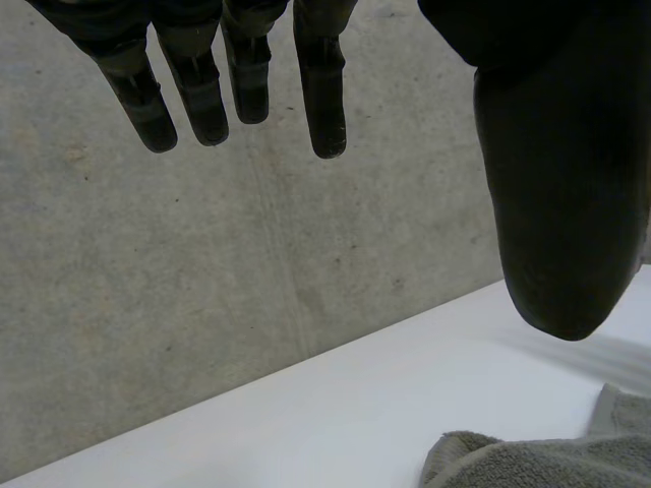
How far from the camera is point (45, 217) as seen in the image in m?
0.543

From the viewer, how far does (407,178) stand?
30.19 inches

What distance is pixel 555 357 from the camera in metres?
0.576

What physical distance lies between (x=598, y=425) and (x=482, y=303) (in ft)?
1.342

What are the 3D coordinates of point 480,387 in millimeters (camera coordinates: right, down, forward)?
(211, 193, 544)

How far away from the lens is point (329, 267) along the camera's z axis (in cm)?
71.5

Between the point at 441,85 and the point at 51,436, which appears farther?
the point at 441,85

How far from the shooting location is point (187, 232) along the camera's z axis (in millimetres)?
616

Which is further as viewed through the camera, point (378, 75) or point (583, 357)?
point (378, 75)

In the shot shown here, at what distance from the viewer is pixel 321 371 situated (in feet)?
2.162

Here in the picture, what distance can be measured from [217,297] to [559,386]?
505mm

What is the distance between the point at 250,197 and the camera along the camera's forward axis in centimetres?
65.1

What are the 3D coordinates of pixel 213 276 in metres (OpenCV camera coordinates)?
(-0.180, 0.046, 0.635)

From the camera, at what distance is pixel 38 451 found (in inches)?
21.86

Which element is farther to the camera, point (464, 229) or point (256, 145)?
point (464, 229)

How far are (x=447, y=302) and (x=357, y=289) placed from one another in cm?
20.8

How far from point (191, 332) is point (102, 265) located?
165mm

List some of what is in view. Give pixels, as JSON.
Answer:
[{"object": "towel", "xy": [530, 459]}]
